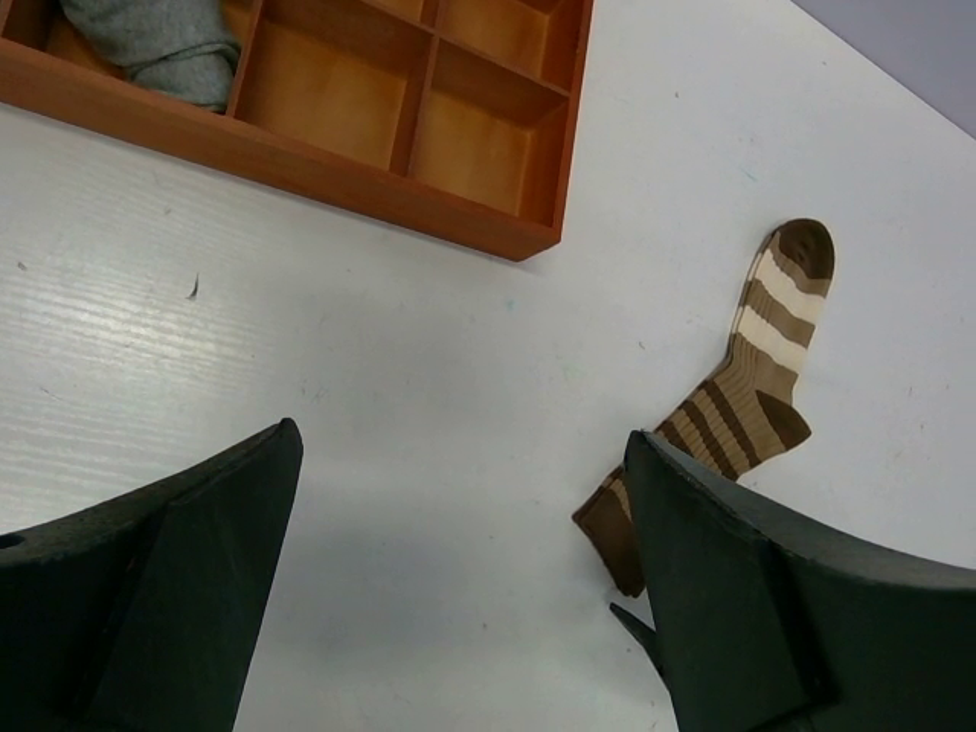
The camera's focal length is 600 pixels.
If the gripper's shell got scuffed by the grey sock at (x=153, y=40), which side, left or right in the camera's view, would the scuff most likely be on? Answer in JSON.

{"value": "left"}

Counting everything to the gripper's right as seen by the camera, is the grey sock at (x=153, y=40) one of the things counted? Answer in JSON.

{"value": "no"}

